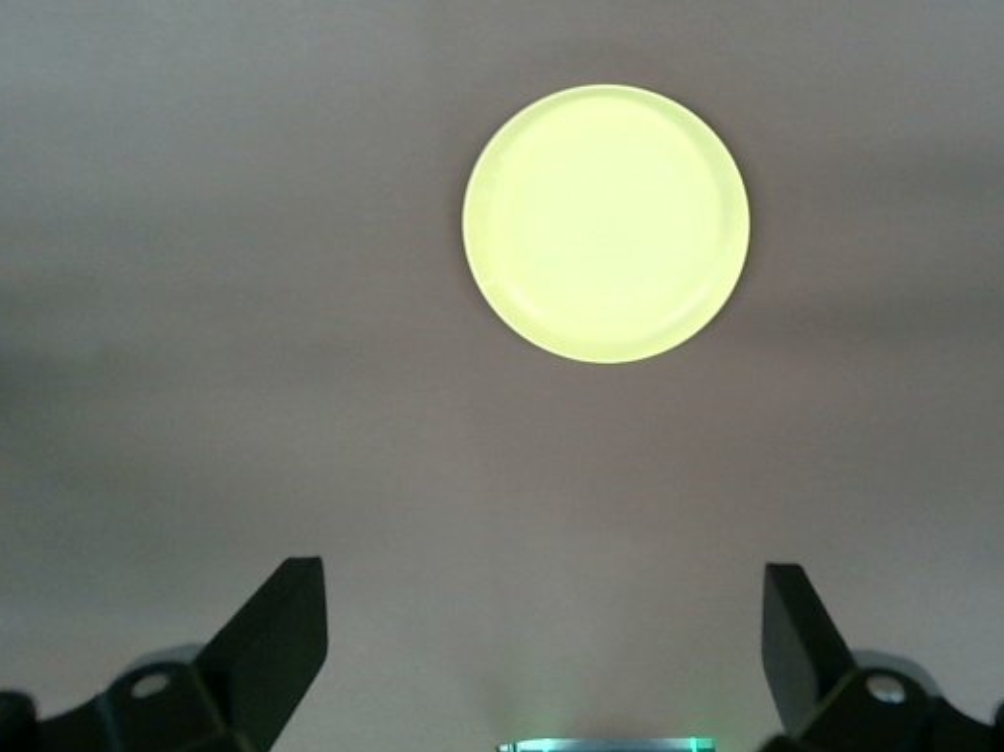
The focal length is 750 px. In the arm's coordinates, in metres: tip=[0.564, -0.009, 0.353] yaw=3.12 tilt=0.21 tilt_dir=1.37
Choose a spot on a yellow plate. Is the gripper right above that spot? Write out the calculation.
Yellow plate: pixel (606, 212)
Spot straight below the gripper: (599, 231)
Error right in the picture ≈ 0.005 m
Error up in the picture ≈ 0.013 m
Picture right, in the arm's axes = (cos(yaw), sin(yaw)) = (cos(3.12), sin(3.12)) = (-1.000, 0.022)
Picture up, in the arm's axes = (-sin(yaw), cos(yaw)) = (-0.022, -1.000)
Move = error right * picture right + error up * picture up = 0.005 * (-1.000, 0.022) + 0.013 * (-0.022, -1.000) = (-0.005, -0.013) m
New position = tip + move = (0.564, -0.009) + (-0.005, -0.013) = (0.559, -0.022) m
Length of the move = sqrt((-0.005)^2 + (-0.013)^2) = 0.014 m
Lined up (within 0.02 m)? 0.014 < 0.02, so yes
